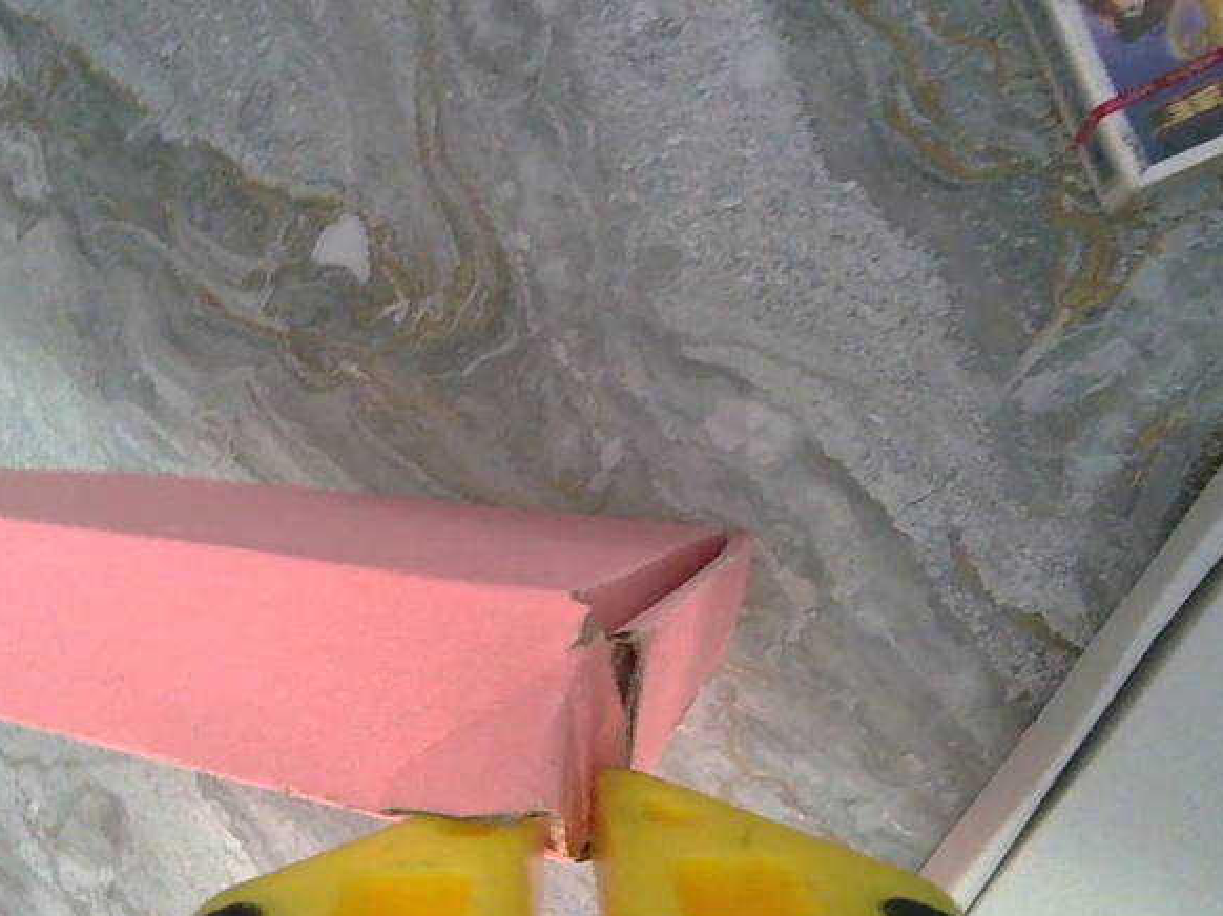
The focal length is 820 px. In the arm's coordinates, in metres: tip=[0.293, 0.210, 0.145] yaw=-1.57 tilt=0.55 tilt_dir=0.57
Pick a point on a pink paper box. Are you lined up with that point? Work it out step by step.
Pink paper box: at (396, 656)
Where the gripper would land: (573, 815)
Error right in the image ≈ -0.017 m
Error up in the image ≈ 0.020 m
Image right, in the arm's axes = (cos(yaw), sin(yaw)) = (cos(-1.57), sin(-1.57)) = (0.001, -1.000)
Image up, in the arm's axes = (-sin(yaw), cos(yaw)) = (1.000, 0.001)
Move = error right × image right + error up × image up = -0.017 × (0.001, -1.000) + 0.020 × (1.000, 0.001) = (0.020, 0.017) m
New position = tip + move = (0.293, 0.210) + (0.020, 0.017) = (0.313, 0.227) m
Length of the move = √(0.020² + 0.017²) = 0.026 m
Lined up (within 0.02 m)? 0.026 ≥ 0.02, so no
